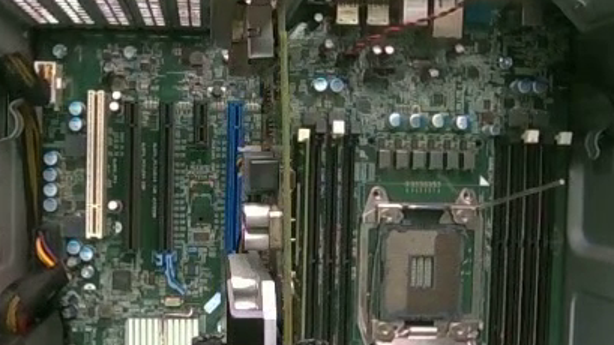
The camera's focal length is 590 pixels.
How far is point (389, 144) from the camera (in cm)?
35.9
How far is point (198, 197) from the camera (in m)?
0.36
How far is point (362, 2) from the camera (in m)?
0.34
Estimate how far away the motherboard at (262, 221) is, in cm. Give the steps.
Actual size ~ 31.7 cm
Opposite edges: (44, 221), (562, 221)
Size in the image = 562 - 44 = 518 px
Depth = focal length * actual size / size in the image = 590 * 31.7 / 518 = 36.1 cm
